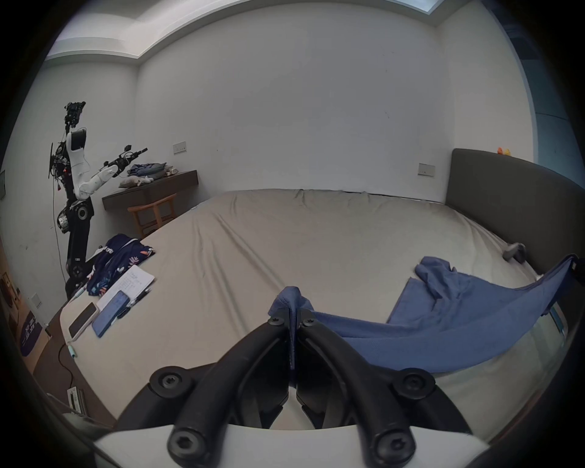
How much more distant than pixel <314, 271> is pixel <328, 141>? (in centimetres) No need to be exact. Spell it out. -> Sixty-six centimetres.
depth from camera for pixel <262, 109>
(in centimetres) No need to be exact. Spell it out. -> One hundred six centimetres.
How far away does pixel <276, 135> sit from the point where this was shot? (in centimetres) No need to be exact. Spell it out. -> One hundred fourteen centimetres.
